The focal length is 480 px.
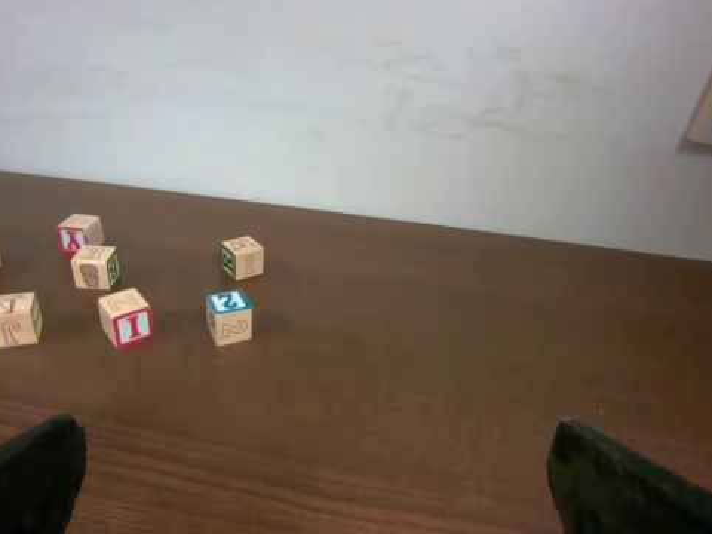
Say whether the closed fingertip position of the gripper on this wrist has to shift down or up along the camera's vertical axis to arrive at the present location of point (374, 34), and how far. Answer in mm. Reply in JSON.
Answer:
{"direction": "up", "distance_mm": 293}

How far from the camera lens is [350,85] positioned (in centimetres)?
56.4

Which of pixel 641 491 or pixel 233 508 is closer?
pixel 641 491

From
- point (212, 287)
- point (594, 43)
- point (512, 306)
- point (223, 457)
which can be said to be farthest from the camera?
point (594, 43)

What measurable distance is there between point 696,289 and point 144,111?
0.688 metres

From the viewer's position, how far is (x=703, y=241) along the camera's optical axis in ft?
2.075

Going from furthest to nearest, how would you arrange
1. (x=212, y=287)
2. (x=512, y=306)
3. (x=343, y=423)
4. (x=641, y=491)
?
(x=512, y=306), (x=212, y=287), (x=343, y=423), (x=641, y=491)

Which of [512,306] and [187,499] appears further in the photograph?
[512,306]

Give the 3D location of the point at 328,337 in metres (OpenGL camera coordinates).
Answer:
(-0.024, -0.059, -0.406)

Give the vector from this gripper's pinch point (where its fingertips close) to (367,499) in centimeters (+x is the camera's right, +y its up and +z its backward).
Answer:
(1.4, -10.0, -18.4)

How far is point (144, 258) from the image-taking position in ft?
1.561

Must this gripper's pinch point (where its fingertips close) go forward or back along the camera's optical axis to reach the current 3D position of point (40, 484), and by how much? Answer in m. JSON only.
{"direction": "back", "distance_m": 0.018}

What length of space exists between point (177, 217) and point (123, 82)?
0.182 m

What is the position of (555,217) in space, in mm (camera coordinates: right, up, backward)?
(250, 63, -630)

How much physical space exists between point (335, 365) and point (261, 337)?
0.067 meters

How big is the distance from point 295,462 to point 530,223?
0.464m

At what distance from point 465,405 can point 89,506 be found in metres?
0.250

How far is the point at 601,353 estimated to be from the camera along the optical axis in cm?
44.0

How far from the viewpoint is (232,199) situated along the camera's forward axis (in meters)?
0.640

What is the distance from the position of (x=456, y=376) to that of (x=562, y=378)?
0.089m

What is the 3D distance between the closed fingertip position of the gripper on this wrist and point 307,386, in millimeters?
264

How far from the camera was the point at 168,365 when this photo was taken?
34.9cm

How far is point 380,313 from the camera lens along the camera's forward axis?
449 mm

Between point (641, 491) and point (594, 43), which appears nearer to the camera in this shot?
point (641, 491)

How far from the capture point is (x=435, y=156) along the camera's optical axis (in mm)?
600

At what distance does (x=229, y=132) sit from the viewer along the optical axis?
0.597 meters

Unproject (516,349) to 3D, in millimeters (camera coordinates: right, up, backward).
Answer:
(138, -71, -429)
